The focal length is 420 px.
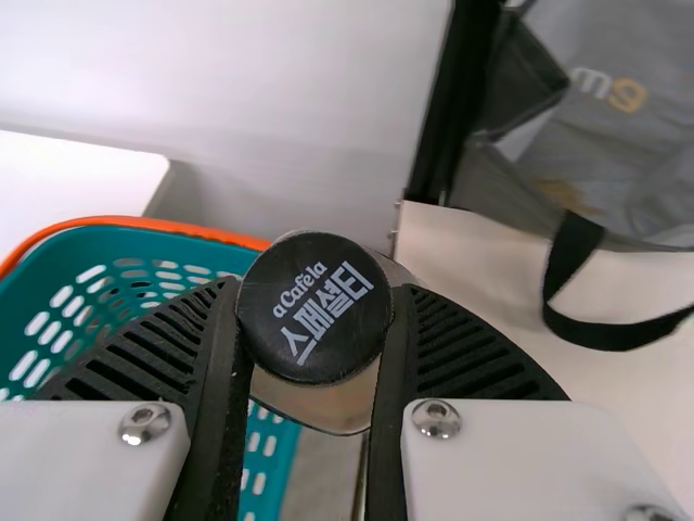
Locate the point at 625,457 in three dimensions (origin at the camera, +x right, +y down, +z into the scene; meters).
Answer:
(0.041, 0.030, 0.061)

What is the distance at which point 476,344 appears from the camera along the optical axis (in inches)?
3.70

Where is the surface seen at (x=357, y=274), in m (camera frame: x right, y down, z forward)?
(0.003, 0.005, 0.107)

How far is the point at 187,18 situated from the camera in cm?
56.0

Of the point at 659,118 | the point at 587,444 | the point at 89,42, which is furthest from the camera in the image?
the point at 89,42

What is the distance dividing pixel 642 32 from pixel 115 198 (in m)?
0.719

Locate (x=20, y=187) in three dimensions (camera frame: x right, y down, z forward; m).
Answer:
(-0.524, -0.107, 0.670)

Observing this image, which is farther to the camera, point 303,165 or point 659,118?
point 303,165

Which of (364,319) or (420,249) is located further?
(420,249)

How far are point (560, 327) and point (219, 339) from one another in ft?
1.080

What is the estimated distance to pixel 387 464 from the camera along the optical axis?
2.66 inches

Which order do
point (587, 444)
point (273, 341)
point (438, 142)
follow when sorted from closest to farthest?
point (587, 444) → point (273, 341) → point (438, 142)

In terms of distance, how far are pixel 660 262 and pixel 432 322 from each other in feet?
1.601

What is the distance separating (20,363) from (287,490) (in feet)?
0.912

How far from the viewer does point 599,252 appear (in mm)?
468

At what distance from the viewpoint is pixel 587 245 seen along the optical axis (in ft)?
0.899

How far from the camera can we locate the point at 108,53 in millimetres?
620

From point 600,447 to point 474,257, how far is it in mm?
404

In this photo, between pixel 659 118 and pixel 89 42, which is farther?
pixel 89 42

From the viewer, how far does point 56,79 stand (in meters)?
0.674

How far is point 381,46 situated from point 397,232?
0.253 metres

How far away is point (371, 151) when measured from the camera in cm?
67.4

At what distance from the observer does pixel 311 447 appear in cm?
46.7
